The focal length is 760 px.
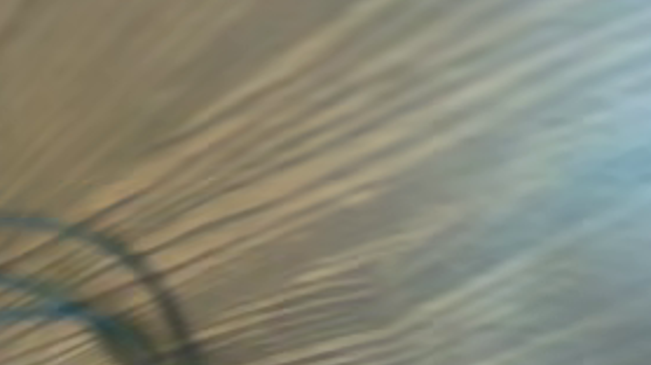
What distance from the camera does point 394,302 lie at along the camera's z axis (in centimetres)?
22.6

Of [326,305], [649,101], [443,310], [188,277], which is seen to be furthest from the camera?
[188,277]

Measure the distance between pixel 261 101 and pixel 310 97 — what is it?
20 mm

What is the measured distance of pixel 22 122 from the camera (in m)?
0.327

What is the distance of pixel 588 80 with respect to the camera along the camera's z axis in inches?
7.75

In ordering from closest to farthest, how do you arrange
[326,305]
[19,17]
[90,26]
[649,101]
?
[649,101], [326,305], [90,26], [19,17]

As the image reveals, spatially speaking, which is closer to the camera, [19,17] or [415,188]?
[415,188]

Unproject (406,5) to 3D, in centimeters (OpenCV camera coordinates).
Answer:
(2.3, -5.1, 22.5)

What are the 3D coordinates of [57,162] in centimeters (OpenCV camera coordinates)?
(-11.3, -0.8, 31.3)

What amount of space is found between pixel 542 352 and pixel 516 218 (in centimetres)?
3.6

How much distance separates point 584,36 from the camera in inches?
7.77

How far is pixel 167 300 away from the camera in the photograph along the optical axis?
27.8cm

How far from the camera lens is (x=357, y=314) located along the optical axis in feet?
0.765

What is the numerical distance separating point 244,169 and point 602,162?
0.379 ft

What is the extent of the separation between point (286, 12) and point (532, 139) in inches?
3.58

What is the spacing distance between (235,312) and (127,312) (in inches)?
2.18

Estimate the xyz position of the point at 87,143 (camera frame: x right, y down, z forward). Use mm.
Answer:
(-96, -15, 303)

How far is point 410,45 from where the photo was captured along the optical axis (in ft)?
0.734

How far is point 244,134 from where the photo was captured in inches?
10.17

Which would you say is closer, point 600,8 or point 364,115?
point 600,8

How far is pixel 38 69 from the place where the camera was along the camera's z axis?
32.0 centimetres

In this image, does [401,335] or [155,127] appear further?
[155,127]
